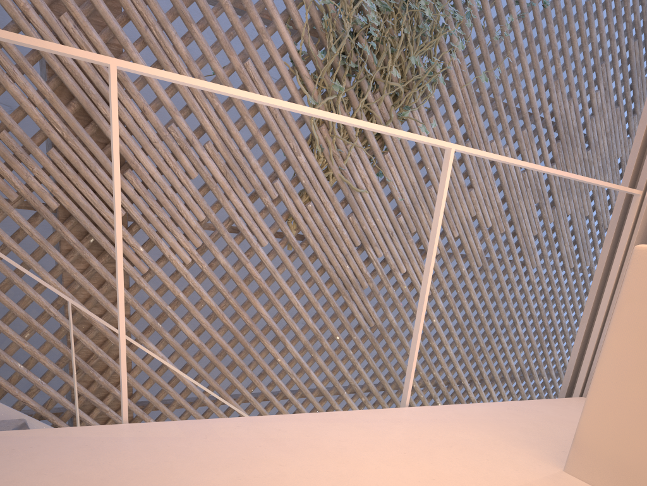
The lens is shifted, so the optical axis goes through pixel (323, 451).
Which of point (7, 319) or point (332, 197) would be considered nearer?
point (7, 319)

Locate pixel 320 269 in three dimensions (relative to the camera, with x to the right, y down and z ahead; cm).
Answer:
(-2, -89, 255)

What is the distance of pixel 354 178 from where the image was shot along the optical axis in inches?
94.5

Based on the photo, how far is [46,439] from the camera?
0.74m

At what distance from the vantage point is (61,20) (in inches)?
64.1

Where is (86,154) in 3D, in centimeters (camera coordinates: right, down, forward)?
(-82, -102, 179)

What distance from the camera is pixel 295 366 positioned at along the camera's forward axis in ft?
13.8

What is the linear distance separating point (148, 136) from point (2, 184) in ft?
1.72

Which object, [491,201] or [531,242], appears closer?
[491,201]

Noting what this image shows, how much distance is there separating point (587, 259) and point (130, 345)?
317 centimetres

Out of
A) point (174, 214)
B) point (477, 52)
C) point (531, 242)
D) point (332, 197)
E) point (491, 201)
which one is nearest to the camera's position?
point (174, 214)

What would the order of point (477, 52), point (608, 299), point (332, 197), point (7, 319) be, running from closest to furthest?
point (608, 299)
point (7, 319)
point (332, 197)
point (477, 52)

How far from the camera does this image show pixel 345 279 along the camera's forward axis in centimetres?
257

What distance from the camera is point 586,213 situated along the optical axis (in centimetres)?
345

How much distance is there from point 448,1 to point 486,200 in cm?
94

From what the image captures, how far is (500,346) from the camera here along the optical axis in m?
5.21

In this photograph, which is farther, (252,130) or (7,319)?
(252,130)

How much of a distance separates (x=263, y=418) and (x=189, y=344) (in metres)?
1.53

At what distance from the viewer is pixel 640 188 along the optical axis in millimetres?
1190

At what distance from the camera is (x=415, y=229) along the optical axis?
2701 millimetres

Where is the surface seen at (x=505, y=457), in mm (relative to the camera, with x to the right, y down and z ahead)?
(308, 9, 881)

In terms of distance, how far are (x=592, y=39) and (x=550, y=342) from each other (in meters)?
1.75

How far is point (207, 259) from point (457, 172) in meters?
1.73
